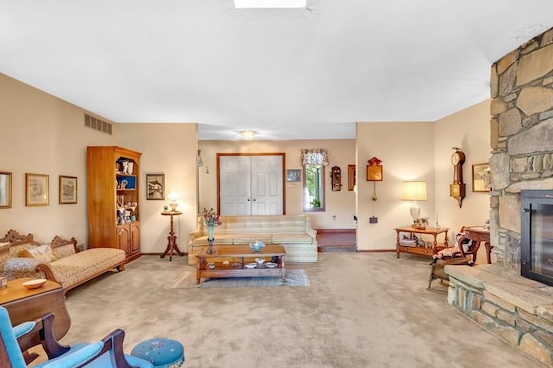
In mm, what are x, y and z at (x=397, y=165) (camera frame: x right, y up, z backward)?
(2379, 357, -5852)

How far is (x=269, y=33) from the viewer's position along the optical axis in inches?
103

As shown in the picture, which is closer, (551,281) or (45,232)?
(551,281)

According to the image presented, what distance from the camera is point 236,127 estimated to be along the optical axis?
6242 millimetres

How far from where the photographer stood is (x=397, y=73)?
11.5 feet

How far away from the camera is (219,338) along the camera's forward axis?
2.48m

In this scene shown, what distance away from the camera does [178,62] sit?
3.14 metres

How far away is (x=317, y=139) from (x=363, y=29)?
18.1 feet

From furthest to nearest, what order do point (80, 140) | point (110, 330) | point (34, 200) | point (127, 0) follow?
point (80, 140), point (34, 200), point (110, 330), point (127, 0)

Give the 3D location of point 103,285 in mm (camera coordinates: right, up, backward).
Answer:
(-2307, -1357, -3904)

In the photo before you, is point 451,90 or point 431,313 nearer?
point 431,313

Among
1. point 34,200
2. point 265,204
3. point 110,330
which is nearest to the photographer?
point 110,330

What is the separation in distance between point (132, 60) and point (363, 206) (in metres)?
4.53

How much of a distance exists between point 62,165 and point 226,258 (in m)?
2.79

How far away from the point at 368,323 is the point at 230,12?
2919 millimetres

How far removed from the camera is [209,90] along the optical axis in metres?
3.99

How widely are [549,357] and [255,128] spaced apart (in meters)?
5.53

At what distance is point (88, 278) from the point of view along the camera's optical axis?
370 centimetres

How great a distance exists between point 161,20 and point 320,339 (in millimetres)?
2902

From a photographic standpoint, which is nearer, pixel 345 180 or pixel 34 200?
pixel 34 200

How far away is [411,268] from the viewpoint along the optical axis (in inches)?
182

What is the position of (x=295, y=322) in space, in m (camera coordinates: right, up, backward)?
(0.18, -1.32, -2.77)

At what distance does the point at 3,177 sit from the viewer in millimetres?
3413
